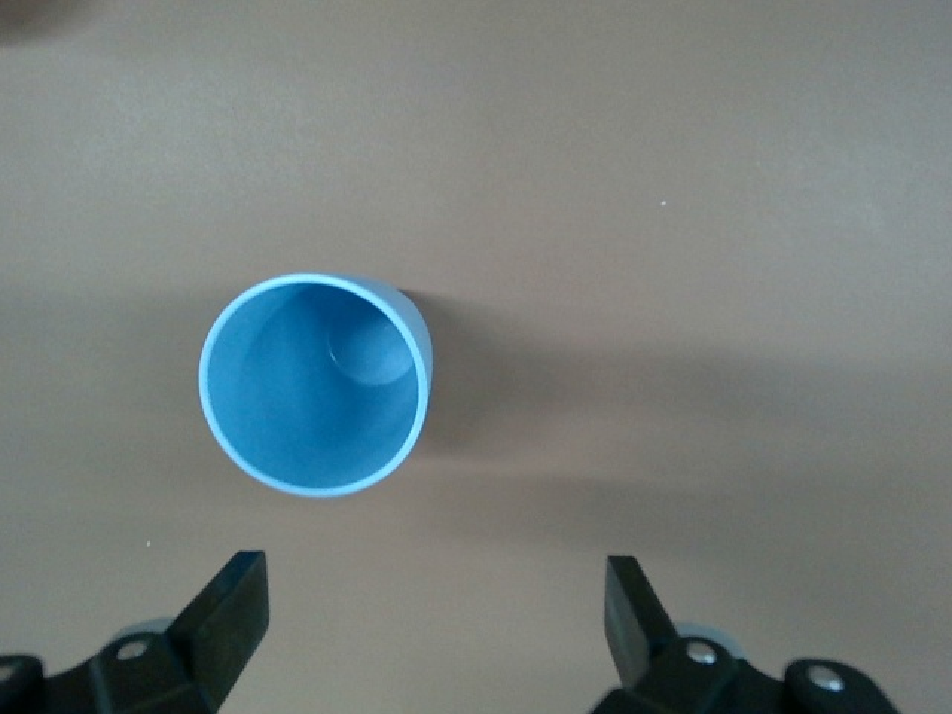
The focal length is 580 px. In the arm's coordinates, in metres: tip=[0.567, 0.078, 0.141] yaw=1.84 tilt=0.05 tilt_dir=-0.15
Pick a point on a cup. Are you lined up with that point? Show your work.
Cup: at (316, 365)
Where the gripper would land: (462, 425)
Gap right in the picture ≈ -0.071 m
Gap up in the picture ≈ 0.037 m
Picture right, in the arm's axes = (cos(yaw), sin(yaw)) = (cos(1.84), sin(1.84)) = (-0.266, 0.964)
Picture up, in the arm's axes = (-sin(yaw), cos(yaw)) = (-0.964, -0.266)
Move = gap right × picture right + gap up × picture up = -0.071 × (-0.266, 0.964) + 0.037 × (-0.964, -0.266) = (-0.017, -0.078) m
Target = tip + move = (0.567, 0.078) + (-0.017, -0.078) = (0.550, 0.000) m
Distance to move = √((-0.017)² + (-0.078)²) = 0.080 m
Lined up (within 0.02 m)? 0.080 ≥ 0.02, so no
